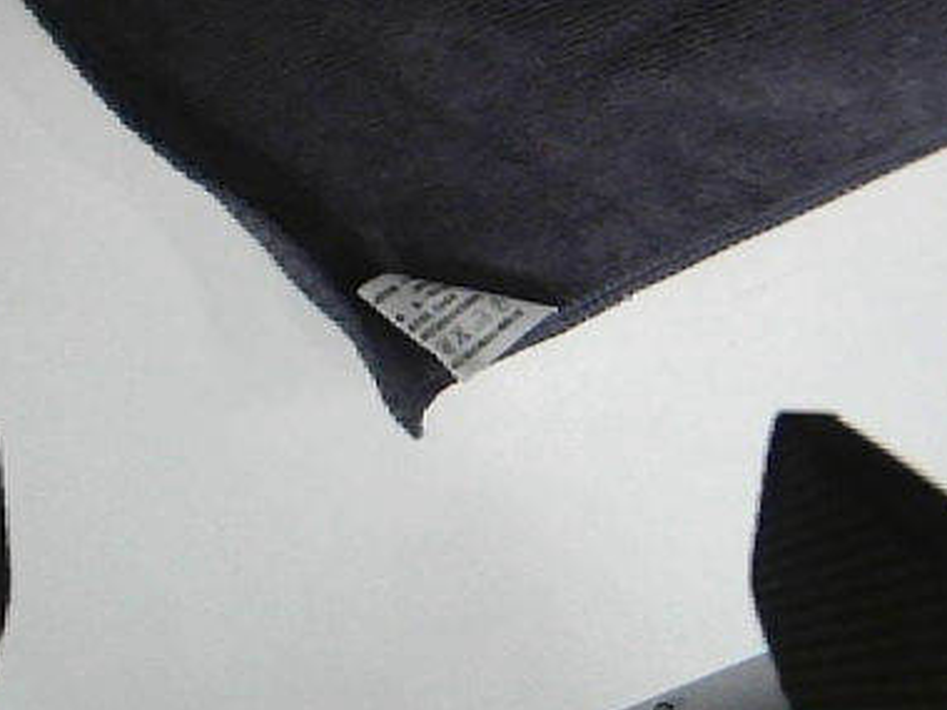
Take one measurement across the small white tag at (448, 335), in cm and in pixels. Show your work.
Actual size: about 1.5 cm
Edge pixels: (443, 363), (459, 288)
Size in the image = sqrt((459 - 443)^2 + (363 - 288)^2) = 77 px
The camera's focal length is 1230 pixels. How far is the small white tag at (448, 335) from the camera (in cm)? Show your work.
Depth = focal length * actual size / size in the image = 1230 * 1.5 / 77 = 24.0 cm
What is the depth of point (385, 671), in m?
0.280
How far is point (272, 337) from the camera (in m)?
0.243
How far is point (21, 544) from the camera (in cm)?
26.2
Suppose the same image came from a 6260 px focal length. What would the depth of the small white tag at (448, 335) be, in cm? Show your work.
Depth = focal length * actual size / size in the image = 6260 * 1.5 / 77 = 121.9 cm
